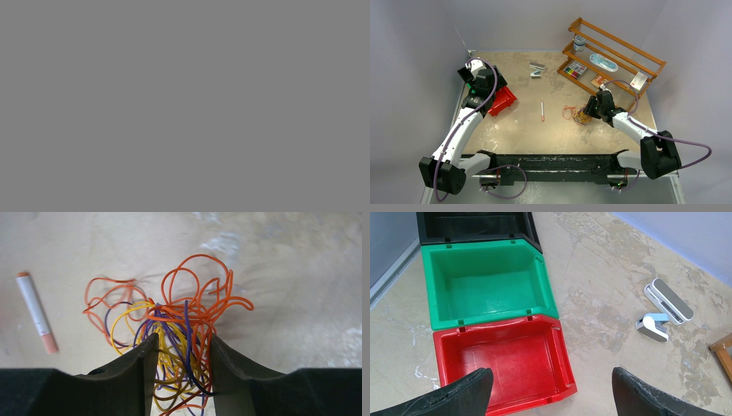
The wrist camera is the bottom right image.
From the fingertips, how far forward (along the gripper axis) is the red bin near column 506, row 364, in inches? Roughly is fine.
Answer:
5 in
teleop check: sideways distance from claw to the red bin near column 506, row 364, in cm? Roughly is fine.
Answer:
left: 8 cm
